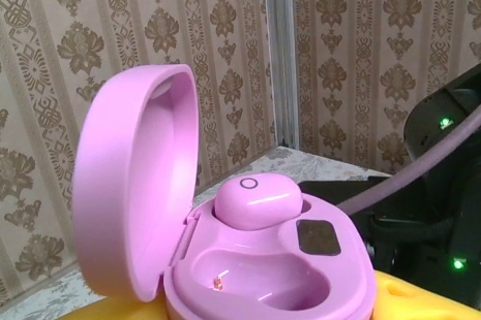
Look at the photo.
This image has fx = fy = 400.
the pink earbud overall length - 2.0 cm
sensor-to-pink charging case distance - 7.8 cm
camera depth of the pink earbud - 8.8 cm
